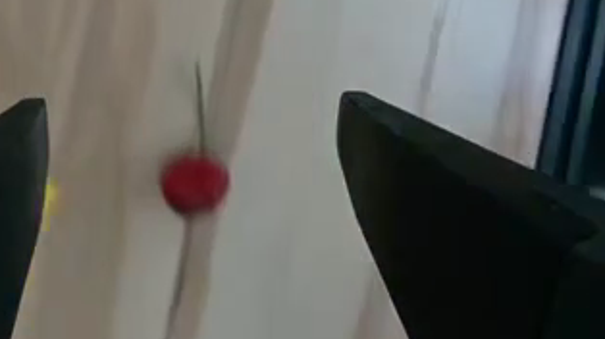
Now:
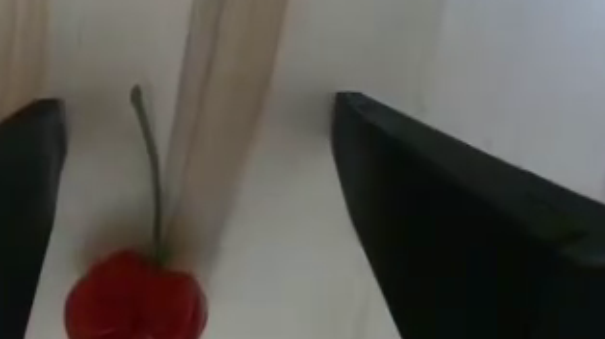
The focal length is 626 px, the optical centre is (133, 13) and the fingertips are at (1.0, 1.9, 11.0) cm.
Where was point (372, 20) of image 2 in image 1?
[297, 47]
